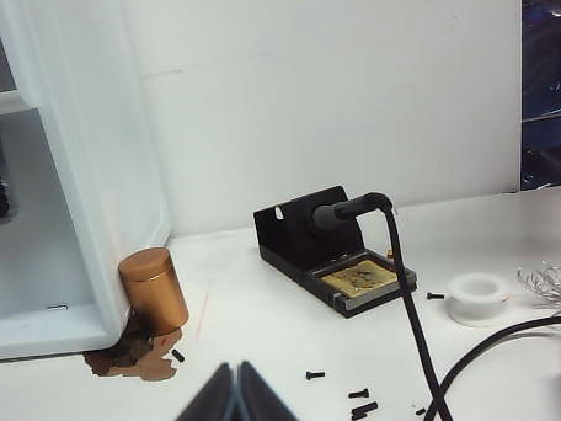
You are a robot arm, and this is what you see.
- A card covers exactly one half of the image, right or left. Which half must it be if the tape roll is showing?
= left
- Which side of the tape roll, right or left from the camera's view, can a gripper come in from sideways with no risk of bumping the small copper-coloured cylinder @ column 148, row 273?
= right
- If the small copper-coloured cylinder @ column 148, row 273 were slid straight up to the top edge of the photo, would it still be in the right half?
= no
